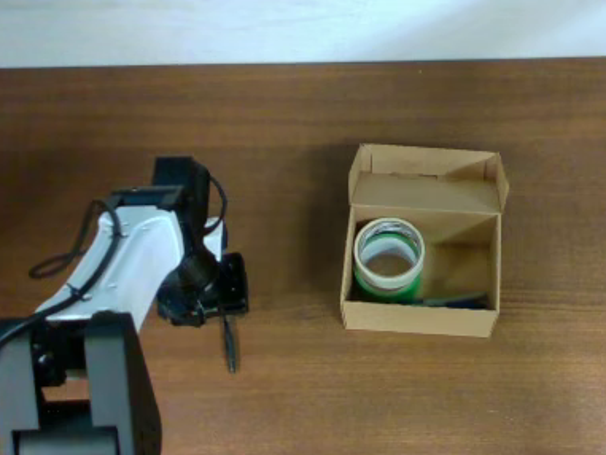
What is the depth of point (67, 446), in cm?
49.0
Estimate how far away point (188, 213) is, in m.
0.679
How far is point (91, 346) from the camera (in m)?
0.481
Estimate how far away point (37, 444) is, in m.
0.490
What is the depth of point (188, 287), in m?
0.785
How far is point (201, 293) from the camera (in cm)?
79.7
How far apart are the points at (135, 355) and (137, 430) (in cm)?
5.1
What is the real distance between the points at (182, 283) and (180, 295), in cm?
3.4
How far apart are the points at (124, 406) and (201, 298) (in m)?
0.329
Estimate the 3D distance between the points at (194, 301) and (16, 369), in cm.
33.0
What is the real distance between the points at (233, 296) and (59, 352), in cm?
31.9
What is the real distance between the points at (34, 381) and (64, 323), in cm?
4.3
